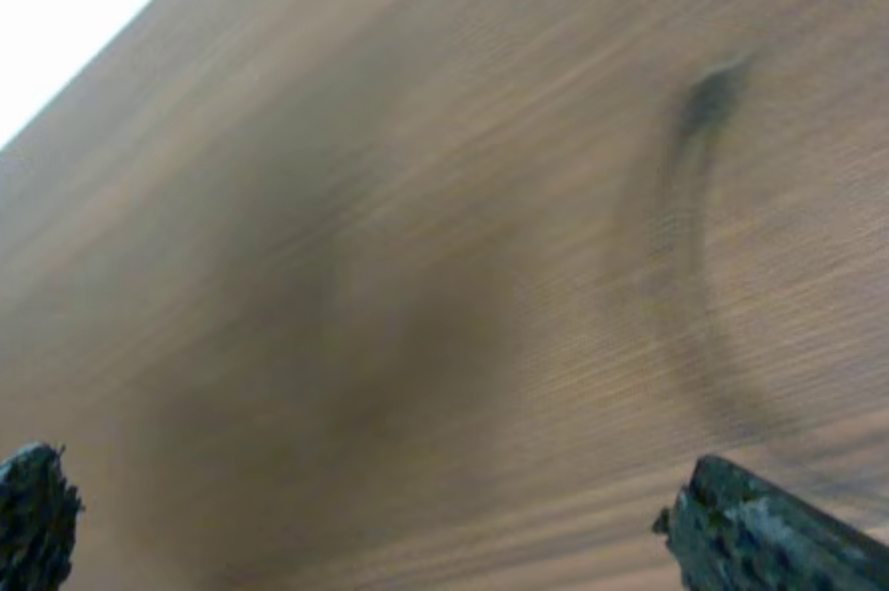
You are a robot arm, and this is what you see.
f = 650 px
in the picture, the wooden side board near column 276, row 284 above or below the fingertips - Above
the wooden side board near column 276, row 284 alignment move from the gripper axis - Left: 5 centimetres and down: 8 centimetres
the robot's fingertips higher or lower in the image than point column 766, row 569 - Higher
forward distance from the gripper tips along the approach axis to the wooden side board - 22 centimetres
